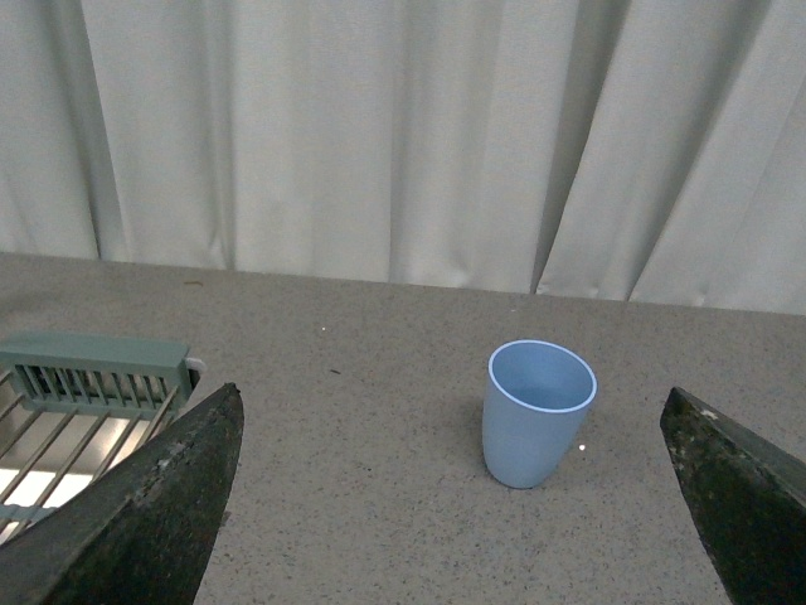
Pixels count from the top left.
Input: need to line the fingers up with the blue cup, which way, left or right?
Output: right
